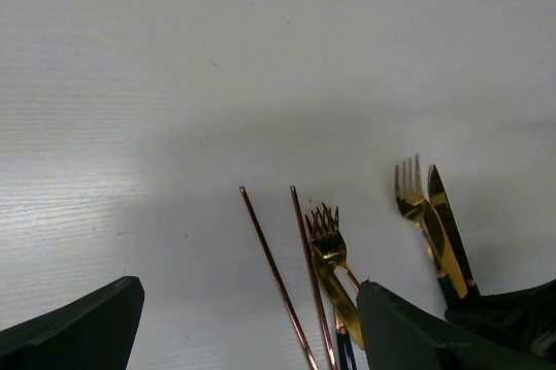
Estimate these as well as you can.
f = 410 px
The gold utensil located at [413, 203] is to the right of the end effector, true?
Yes
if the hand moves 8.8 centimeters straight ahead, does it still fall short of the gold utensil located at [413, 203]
Yes
